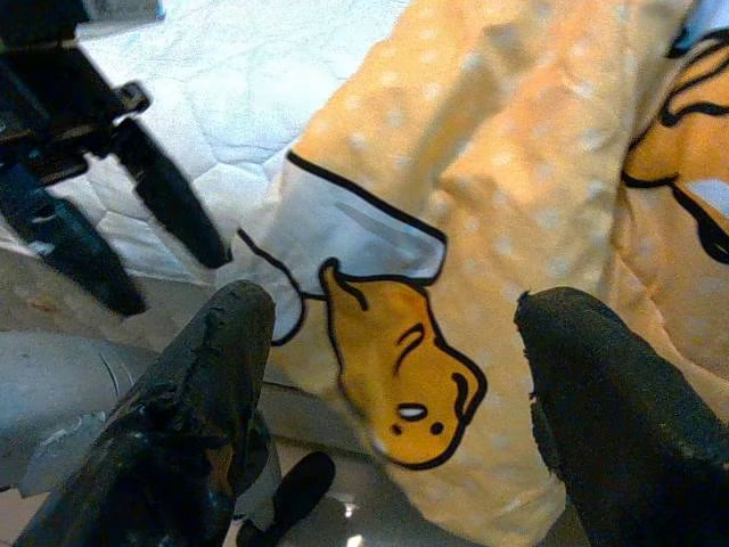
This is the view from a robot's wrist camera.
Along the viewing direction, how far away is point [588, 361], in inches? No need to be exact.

3 in

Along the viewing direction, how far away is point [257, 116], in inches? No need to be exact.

14 in

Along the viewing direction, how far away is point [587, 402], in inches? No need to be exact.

3 in

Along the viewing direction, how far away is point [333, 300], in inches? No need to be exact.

13 in

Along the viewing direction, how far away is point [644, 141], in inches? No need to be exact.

10 in

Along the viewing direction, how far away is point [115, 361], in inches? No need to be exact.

13 in

